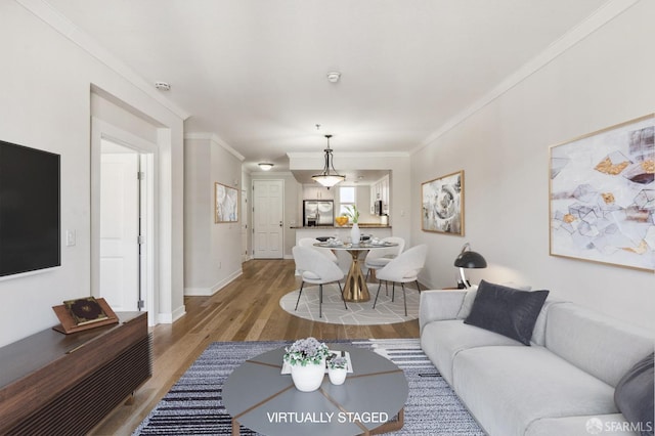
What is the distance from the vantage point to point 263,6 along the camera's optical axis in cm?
205

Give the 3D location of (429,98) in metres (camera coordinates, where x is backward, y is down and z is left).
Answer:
(-3.67, -1.35, -1.16)

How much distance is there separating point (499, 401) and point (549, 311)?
3.00ft

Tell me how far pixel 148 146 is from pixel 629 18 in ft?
13.6

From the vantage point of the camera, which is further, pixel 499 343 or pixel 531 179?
pixel 531 179

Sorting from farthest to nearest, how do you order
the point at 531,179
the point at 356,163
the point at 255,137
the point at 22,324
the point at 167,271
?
the point at 356,163 > the point at 255,137 > the point at 167,271 > the point at 531,179 > the point at 22,324

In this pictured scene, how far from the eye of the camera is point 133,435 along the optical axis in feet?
5.94

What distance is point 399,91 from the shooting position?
3443mm

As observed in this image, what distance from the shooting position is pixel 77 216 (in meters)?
2.31

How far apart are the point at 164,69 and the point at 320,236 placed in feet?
14.6

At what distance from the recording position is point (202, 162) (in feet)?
17.1

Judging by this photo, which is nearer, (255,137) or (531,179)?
(531,179)

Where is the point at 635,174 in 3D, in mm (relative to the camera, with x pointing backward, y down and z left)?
(-1871, -252, -1779)

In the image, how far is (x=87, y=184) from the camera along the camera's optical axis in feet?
7.98

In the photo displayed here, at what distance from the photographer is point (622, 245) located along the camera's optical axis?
1951mm

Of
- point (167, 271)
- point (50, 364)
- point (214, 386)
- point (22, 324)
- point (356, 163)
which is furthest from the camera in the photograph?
point (356, 163)

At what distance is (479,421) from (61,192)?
294cm

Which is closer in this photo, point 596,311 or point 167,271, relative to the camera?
point 596,311

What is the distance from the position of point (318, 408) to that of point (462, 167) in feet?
11.9

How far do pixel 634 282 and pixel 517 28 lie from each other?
1830 mm

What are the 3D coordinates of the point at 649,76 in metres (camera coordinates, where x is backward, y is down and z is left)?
(-1.82, -0.80, -1.81)

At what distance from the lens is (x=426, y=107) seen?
397 centimetres

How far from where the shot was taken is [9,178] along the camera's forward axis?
1759 mm
